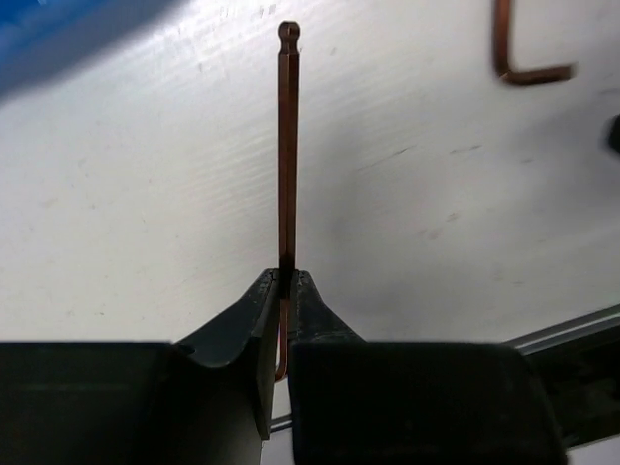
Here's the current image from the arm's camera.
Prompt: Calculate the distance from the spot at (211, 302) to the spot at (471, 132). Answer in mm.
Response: 184 mm

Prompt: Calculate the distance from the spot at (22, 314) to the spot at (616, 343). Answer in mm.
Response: 397 mm

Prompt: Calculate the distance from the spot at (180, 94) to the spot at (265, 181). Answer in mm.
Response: 63 mm

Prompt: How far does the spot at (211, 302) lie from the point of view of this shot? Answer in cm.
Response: 25.0 cm

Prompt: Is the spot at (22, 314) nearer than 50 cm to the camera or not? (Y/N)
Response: Y

